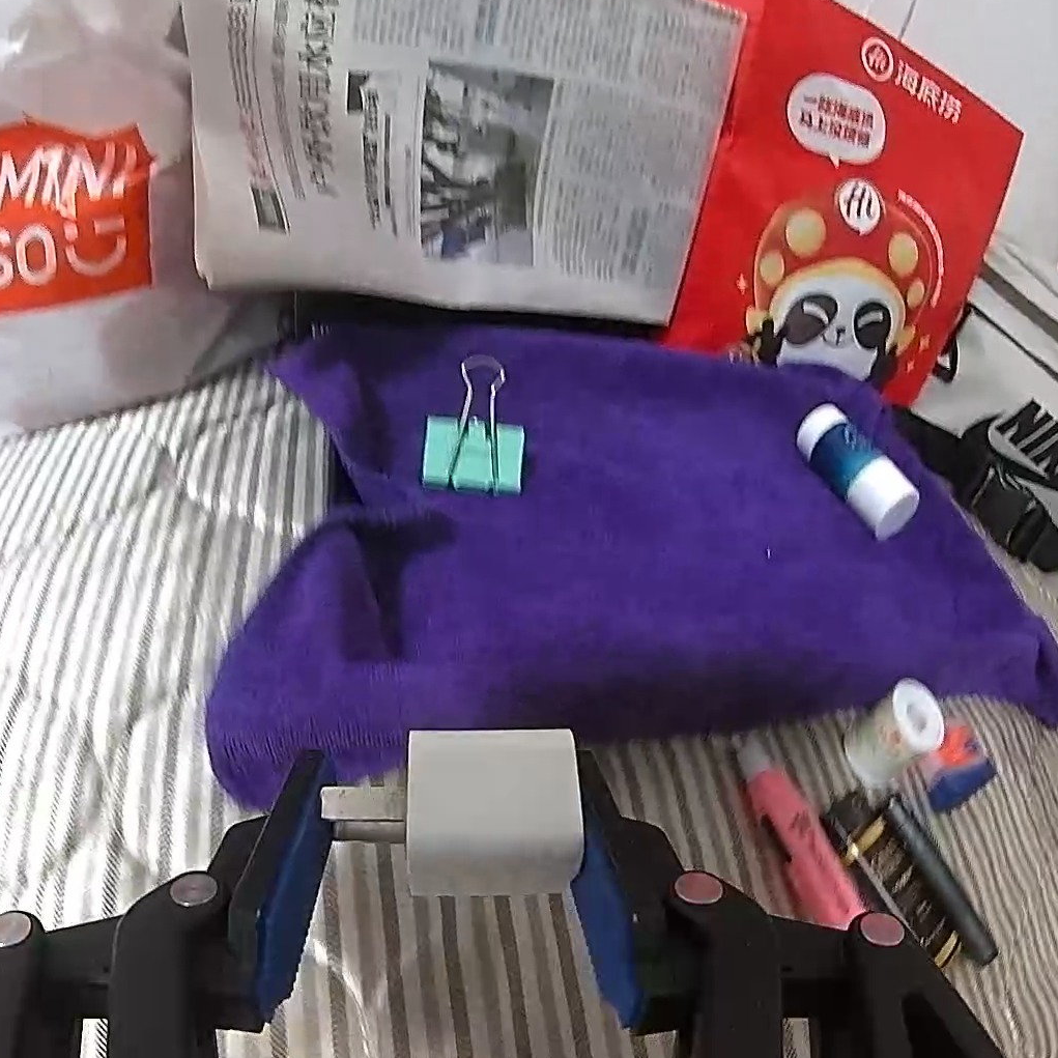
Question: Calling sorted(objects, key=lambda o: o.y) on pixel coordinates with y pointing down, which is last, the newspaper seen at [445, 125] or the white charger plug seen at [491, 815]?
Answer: the white charger plug

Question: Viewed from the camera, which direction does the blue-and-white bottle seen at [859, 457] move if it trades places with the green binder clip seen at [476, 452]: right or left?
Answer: left

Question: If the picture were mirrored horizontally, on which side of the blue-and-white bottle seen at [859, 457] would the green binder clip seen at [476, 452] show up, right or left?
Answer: right

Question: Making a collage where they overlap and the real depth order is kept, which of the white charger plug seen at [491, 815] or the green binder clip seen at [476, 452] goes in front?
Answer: the white charger plug

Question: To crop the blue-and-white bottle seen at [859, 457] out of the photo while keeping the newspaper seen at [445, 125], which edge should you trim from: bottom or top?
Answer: bottom

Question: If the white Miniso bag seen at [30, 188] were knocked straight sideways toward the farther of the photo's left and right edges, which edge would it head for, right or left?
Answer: right

